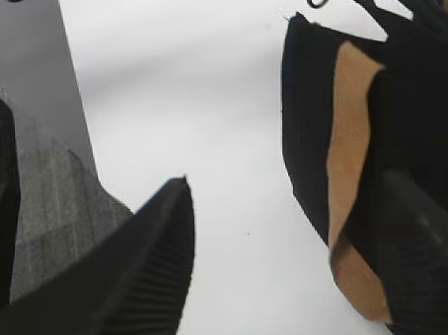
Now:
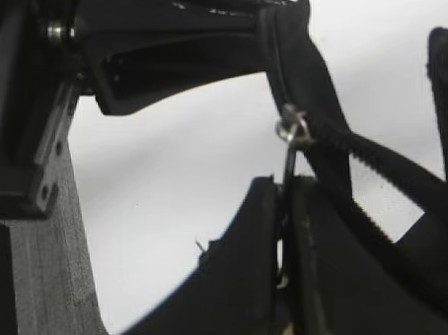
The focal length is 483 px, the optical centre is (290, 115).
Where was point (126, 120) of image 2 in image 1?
[132, 41]
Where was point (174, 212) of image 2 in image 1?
[171, 107]
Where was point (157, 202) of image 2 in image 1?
[157, 100]
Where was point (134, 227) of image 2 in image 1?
[135, 116]
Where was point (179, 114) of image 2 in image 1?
[180, 40]
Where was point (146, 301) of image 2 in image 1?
[143, 166]
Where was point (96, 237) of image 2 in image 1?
[99, 123]
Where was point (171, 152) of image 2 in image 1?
[171, 66]
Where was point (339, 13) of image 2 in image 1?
out of view
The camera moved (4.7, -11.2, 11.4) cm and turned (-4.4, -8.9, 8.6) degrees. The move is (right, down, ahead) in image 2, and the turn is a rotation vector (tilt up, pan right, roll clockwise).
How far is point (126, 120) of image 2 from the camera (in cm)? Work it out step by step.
In image 1: (132, 41)
Lens distortion: small
Without the rotation = (132, 41) rotated by (4.4, 8.9, -8.6) degrees = (198, 25)
Parallax in y = 25 - 120 = -95 px
Pixels from centre = 25 - 115 = -90 px
Depth = (focal length * move down - pixels from centre * move ahead) / parallax = (483 * (-11.2) - (-90) * 11.4) / (-95) = (-5409.6 - (-1026)) / (-95) = -4383.6 / (-95) = 46.1 cm
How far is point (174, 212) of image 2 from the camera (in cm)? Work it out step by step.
In image 1: (171, 107)
Lens distortion: small
Without the rotation = (171, 107) rotated by (4.4, 8.9, -8.6) degrees = (245, 82)
Parallax in y = 82 - 212 = -130 px
Pixels from centre = 82 - 115 = -33 px
Depth = (focal length * move down - pixels from centre * move ahead) / parallax = (483 * (-11.2) - (-33) * 11.4) / (-130) = (-5409.6 - (-376.2)) / (-130) = -5033.4 / (-130) = 38.7 cm
